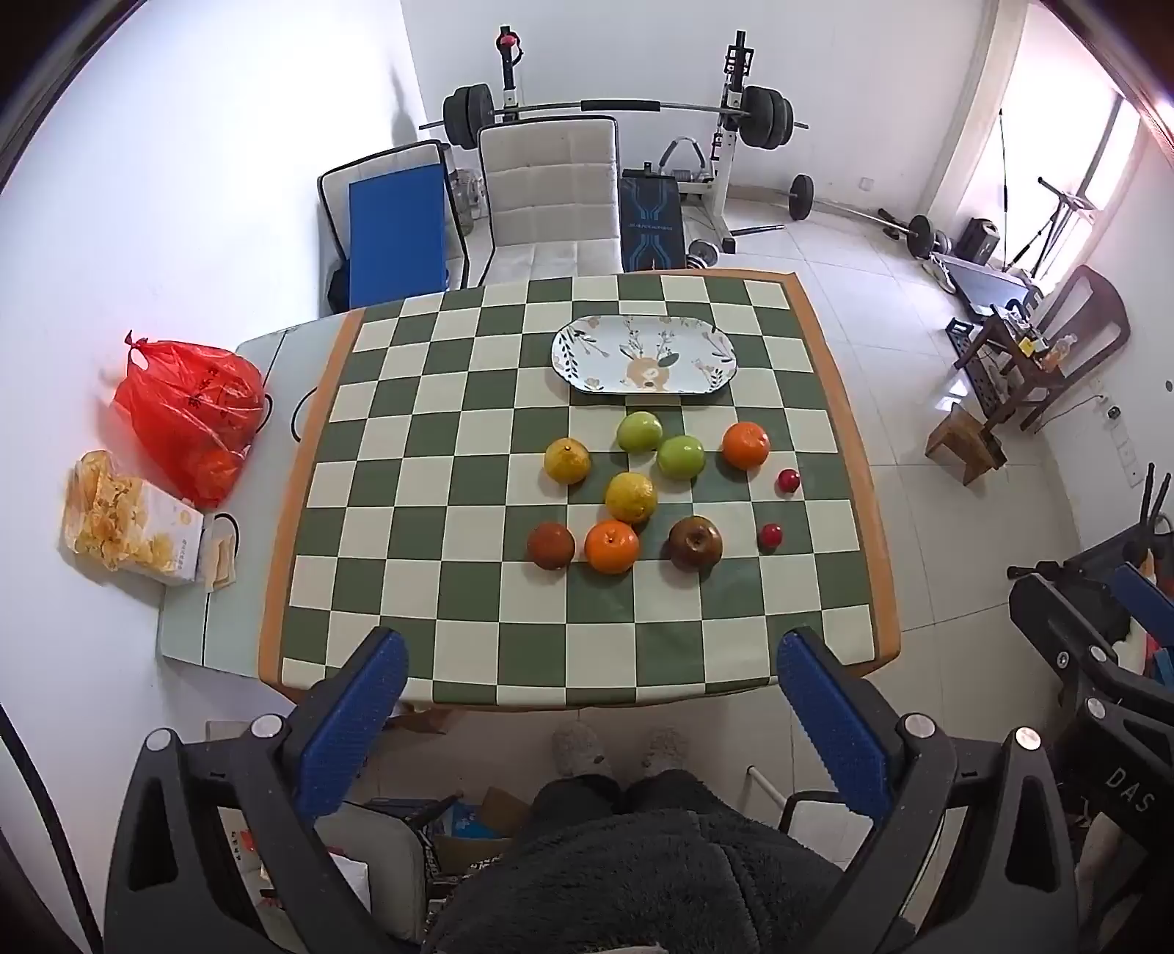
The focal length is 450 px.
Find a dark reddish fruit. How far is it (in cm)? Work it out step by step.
Position in the image: (551, 545)
Endpoints: (527, 546), (575, 546)
Size in pixels = 575 - 527 = 48 px
True size ≈ 5.5 cm
Depth = focal length · true size / size in pixels = 450 · 5.5 / 48 = 51.6 cm
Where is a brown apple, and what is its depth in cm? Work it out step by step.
Position in the image: (695, 544)
Endpoints: (670, 531), (721, 556)
Size in pixels = √((721 - 670)² + (556 - 531)²) = 57 px
True size ≈ 6.6 cm
Depth = focal length · true size / size in pixels = 450 · 6.6 / 57 = 52.1 cm
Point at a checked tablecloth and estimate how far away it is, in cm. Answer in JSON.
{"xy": [470, 588], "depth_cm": 52.3}
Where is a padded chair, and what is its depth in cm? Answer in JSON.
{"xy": [551, 199], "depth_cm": 112.3}
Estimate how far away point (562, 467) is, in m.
0.544
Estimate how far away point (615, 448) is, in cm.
59.5
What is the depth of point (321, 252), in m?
1.036
